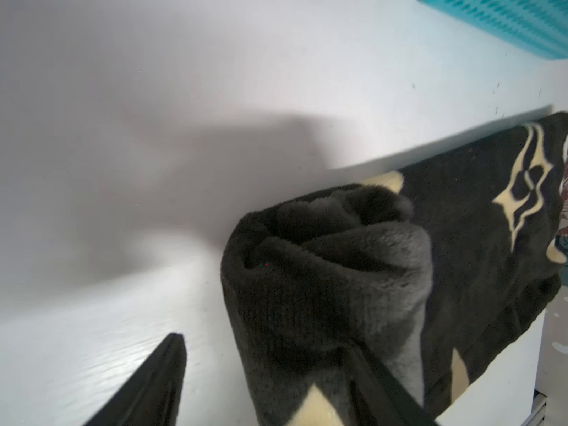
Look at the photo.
Are the camera and the surface at column 435, row 45 less than 8 cm apart?
Answer: no
is the surface at column 440, row 76 behind the surface at column 334, row 148 depth-wise
Answer: yes
Camera-to-surface at column 504, row 363 range (centimetres)? Answer in a sentence.
Answer: The surface at column 504, row 363 lies at roughly 38.6 cm from the camera.
Which of these two is further from the camera: the surface at column 502, row 84, the surface at column 334, row 18? Answer in a sentence.
Answer: Of the surface at column 502, row 84 and the surface at column 334, row 18, the more remote from the camera is the surface at column 502, row 84.
For this image, determine the depth of the surface at column 511, row 346. (in centimetres) Answer in a sentence.
Answer: The estimated depth of the surface at column 511, row 346 from the camera is 39.2 cm.
Judging from the image, how far is the surface at column 334, row 18 from the surface at column 511, row 346 (centimetres)? Answer in a sentence.
Answer: The straight-line distance between the surface at column 334, row 18 and the surface at column 511, row 346 is 49.7 cm.
